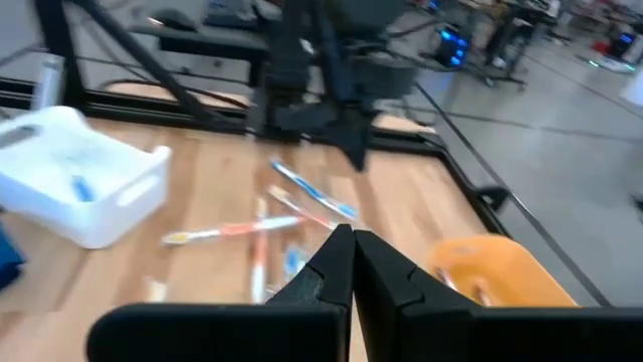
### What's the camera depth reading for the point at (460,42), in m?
4.368

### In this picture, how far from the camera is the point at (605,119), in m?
4.110

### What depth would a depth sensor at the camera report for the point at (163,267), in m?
0.382

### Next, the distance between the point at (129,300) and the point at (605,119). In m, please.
5.435

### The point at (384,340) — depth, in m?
0.070

